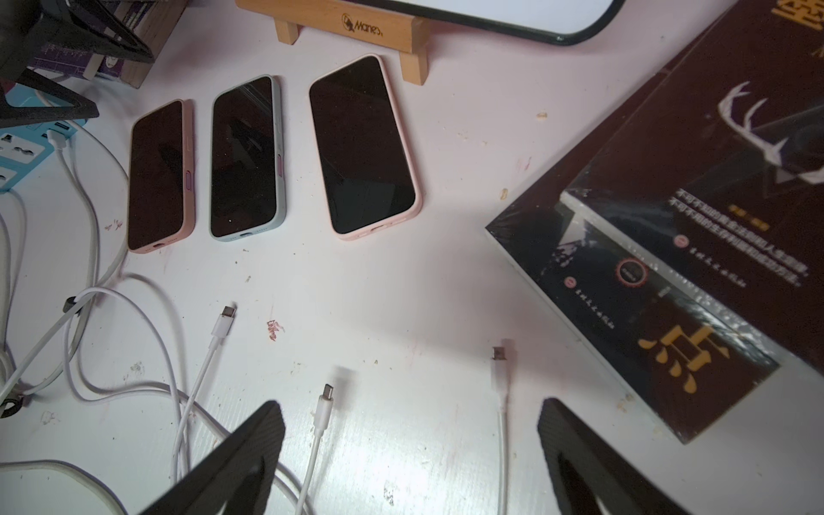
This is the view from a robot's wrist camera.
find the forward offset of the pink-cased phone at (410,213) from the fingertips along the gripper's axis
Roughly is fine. 0.14 m
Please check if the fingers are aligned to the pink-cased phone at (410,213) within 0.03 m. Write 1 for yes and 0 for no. 1
